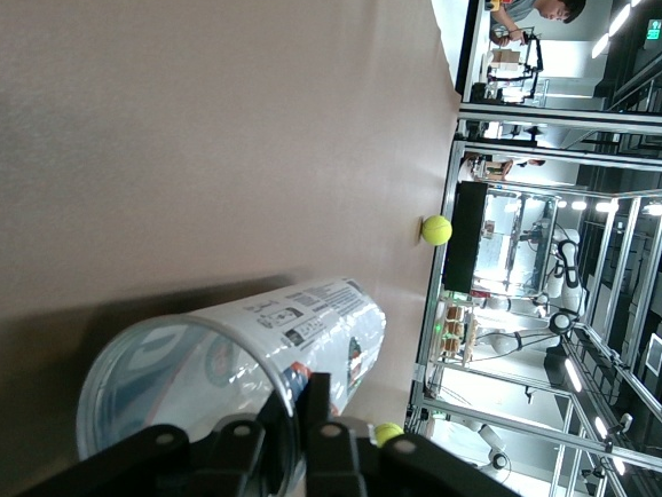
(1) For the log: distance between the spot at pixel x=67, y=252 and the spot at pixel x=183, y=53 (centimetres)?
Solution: approx. 9.1cm
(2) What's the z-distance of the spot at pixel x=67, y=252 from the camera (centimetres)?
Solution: approx. 14.0cm
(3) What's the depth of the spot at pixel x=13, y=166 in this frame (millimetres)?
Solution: approx. 119mm
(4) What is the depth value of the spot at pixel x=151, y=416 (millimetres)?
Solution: approx. 171mm
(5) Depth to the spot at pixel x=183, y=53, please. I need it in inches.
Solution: approx. 6.9in
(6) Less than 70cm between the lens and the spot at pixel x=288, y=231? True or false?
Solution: true
